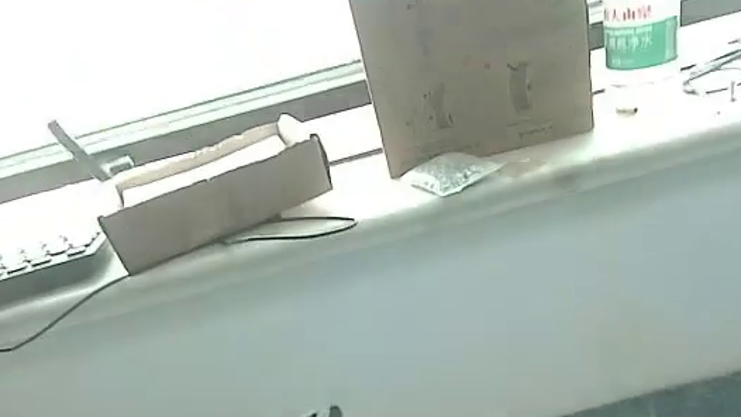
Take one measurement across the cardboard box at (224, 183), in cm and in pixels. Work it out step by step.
Actual size ≈ 17.0 cm
Opposite edges: (105, 232), (319, 146)
Size in pixels = √((319 − 105)² + (232 − 146)²) = 231 px
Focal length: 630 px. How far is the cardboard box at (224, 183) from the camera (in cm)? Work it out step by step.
Depth = focal length × actual size ÷ size in pixels = 630 × 17.0 ÷ 231 = 46.4 cm
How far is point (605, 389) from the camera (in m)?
0.627
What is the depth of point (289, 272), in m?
0.524
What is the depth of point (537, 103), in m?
0.500
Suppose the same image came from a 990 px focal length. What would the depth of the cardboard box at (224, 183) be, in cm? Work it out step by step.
Depth = focal length × actual size ÷ size in pixels = 990 × 17.0 ÷ 231 = 72.9 cm
